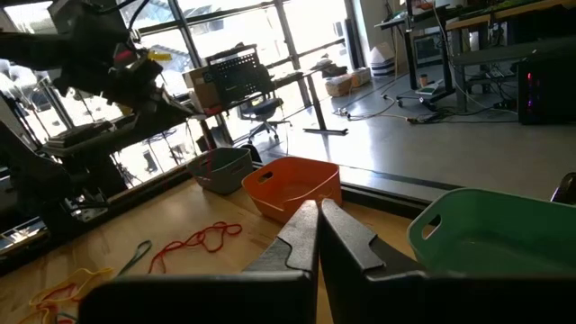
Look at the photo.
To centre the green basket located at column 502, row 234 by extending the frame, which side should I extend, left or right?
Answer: right
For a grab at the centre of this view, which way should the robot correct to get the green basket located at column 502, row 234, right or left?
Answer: right
